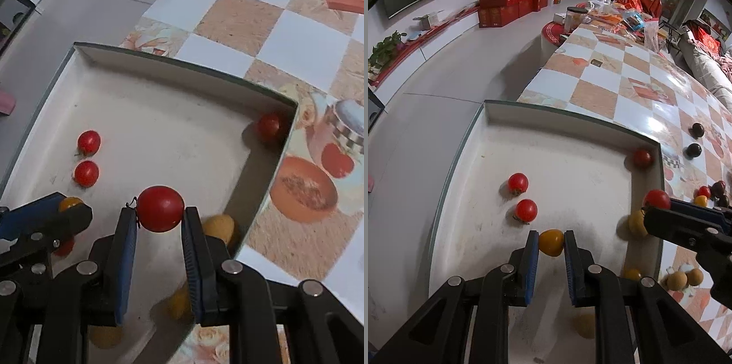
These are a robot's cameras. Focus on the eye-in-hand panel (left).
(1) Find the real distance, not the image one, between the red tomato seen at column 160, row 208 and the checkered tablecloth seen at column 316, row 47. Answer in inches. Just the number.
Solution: 7.1
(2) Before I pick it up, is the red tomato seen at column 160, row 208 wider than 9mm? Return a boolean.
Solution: True
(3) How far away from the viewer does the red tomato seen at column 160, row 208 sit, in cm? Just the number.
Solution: 11.5
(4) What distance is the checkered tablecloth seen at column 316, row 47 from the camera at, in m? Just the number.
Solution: 0.180
